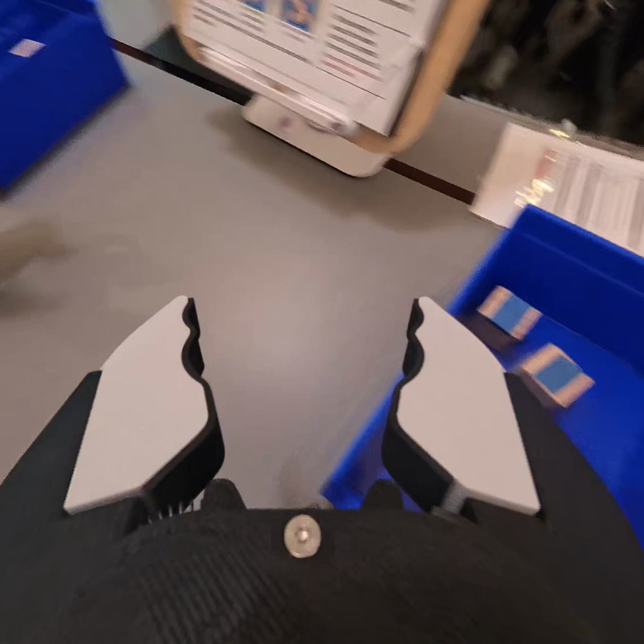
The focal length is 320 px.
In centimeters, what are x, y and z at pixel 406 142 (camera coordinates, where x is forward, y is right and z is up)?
(31.1, 8.1, 17.5)

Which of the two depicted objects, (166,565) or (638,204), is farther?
(638,204)

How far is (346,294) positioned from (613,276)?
23.2 cm

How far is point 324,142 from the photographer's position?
0.45 m

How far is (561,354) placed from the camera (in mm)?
301

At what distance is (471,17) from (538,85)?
185.5 centimetres

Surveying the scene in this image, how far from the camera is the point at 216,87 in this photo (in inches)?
19.84

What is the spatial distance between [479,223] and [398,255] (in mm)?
111

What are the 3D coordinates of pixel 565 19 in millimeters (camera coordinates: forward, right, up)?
(1687, 1246, 1564)

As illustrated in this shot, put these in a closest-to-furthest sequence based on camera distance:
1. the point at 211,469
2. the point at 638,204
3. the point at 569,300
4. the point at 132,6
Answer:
the point at 211,469, the point at 569,300, the point at 638,204, the point at 132,6

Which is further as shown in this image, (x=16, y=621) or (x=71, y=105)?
(x=71, y=105)

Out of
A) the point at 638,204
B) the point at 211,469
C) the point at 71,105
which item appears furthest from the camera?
the point at 71,105

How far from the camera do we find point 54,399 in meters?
0.32

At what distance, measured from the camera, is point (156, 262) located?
380 millimetres

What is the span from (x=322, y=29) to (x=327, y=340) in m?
0.30

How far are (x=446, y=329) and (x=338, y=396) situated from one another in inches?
9.14

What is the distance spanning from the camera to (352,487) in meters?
0.29

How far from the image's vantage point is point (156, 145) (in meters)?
0.45

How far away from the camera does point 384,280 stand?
0.37 m

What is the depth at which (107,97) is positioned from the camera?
478 millimetres

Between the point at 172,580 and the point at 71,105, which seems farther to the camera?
the point at 71,105

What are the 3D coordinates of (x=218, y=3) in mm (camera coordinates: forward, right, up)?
(331, -113, 346)

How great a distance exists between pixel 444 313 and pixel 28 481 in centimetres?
11.8
